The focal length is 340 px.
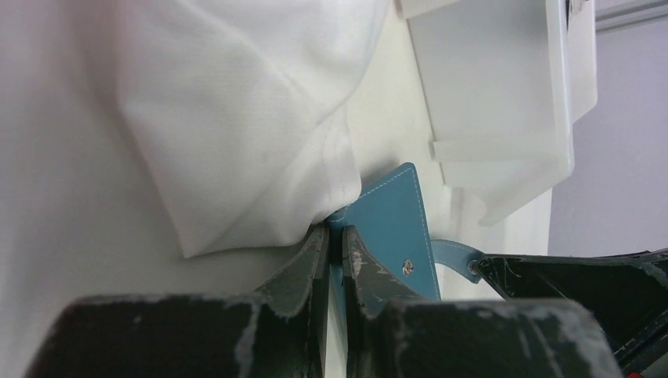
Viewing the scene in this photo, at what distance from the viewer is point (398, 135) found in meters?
0.19

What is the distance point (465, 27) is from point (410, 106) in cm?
5.0

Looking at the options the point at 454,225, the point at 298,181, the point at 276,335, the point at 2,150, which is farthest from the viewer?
the point at 454,225

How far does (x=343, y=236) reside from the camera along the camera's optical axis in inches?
5.02

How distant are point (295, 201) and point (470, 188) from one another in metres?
0.15

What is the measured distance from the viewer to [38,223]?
8.1 cm

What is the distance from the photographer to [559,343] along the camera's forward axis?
0.100ft

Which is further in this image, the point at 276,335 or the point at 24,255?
the point at 24,255

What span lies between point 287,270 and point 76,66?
7.5 centimetres

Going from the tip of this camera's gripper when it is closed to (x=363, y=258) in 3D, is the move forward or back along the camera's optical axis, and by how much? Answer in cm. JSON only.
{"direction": "back", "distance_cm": 4.8}

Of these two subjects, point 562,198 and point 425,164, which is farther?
point 562,198

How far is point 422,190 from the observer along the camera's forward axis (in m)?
0.21

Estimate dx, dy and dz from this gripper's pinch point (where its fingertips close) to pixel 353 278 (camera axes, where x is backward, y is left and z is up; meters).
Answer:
(0.062, -0.006, -0.004)

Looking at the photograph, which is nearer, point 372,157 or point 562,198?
point 372,157

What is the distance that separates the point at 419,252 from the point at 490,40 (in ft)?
0.39

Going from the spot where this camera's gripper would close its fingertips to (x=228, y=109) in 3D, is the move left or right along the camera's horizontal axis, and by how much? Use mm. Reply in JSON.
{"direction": "left", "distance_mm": 27}

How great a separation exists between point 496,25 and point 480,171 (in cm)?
8.6

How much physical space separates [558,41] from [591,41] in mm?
121

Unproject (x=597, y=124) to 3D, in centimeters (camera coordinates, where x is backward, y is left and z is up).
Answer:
(-56.1, -42.9, 11.0)

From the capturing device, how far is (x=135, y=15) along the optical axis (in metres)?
0.08

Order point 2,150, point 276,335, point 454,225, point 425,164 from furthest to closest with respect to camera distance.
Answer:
point 454,225
point 425,164
point 2,150
point 276,335

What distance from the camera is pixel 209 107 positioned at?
8.8 centimetres

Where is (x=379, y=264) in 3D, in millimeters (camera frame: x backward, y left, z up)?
(-97, -11, -21)

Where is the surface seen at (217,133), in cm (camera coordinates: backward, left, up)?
(-9.1, 3.2, 1.5)

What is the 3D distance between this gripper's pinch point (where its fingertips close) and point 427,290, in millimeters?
78

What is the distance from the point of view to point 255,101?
9.2cm

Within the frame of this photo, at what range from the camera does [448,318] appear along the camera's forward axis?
0.105 feet
